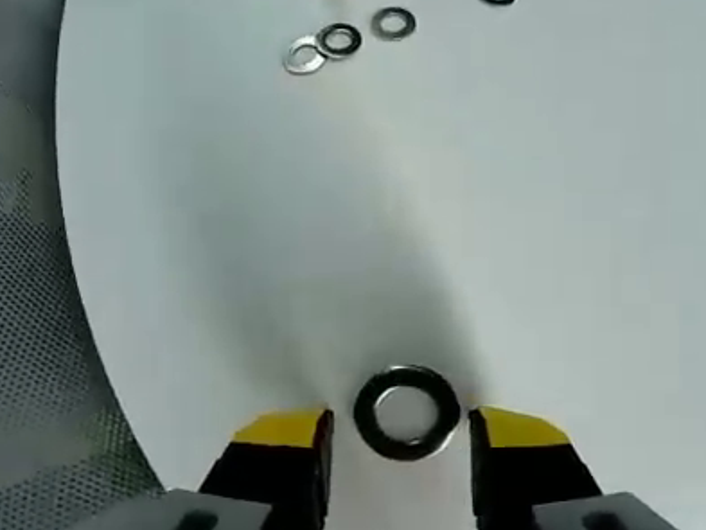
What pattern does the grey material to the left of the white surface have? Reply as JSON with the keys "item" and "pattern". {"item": "grey material left of the white surface", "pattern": "mesh-like, with many small dark dots"}
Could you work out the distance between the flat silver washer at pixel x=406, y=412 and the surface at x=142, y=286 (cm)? 12.3
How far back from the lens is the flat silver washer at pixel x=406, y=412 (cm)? 13.5
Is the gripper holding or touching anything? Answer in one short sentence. The gripper's fingers are open on either side of a ring, and it doesn't appear to be gripped yet.
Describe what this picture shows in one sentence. A gripper with black and yellow fingers is positioned around a dark ring on a white surface with a curved edge, with a few smaller-looking metal rings farther away.
